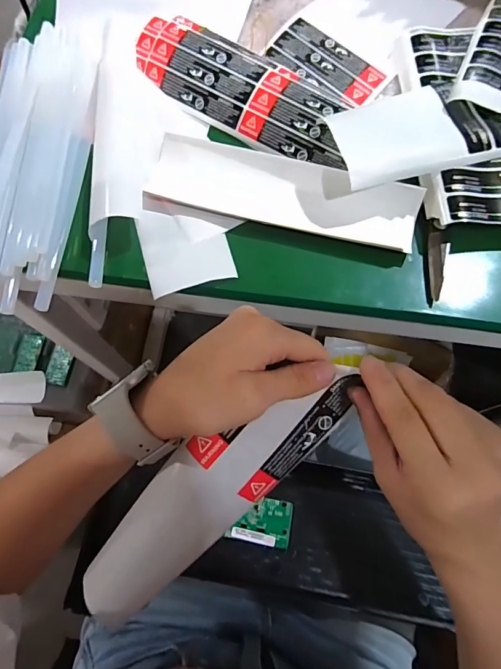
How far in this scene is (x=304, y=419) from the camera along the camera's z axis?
10.56 inches

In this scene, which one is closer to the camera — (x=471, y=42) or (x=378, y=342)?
(x=471, y=42)

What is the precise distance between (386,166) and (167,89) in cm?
24.2

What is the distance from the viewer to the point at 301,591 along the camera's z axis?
0.44 metres

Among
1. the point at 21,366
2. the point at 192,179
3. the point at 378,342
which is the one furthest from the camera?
the point at 378,342

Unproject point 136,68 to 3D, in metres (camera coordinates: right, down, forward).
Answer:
(-0.116, -0.273, 0.424)

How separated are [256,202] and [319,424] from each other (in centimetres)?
22.4

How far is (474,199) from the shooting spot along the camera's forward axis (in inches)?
14.20

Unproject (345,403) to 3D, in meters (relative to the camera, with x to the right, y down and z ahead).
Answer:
(0.063, 0.046, 0.273)

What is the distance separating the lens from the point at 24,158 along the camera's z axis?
15.22 inches

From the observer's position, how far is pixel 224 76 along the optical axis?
41.1cm

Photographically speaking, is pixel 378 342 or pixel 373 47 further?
pixel 378 342

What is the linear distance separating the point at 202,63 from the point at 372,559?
0.55m

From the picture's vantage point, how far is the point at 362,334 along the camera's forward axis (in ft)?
3.50

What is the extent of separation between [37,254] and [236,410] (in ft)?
0.79

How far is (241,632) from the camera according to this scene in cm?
41.1

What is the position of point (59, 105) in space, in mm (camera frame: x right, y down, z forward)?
(-189, -226, 409)

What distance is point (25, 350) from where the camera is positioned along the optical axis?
834mm

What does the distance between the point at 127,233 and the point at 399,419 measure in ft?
0.95

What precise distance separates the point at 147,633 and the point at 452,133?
1.831 feet

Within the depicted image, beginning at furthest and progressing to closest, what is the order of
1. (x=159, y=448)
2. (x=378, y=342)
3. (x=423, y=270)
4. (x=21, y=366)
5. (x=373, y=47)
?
(x=378, y=342) → (x=21, y=366) → (x=373, y=47) → (x=423, y=270) → (x=159, y=448)

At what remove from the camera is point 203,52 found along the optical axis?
16.43 inches

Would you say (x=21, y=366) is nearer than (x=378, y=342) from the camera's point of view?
Yes
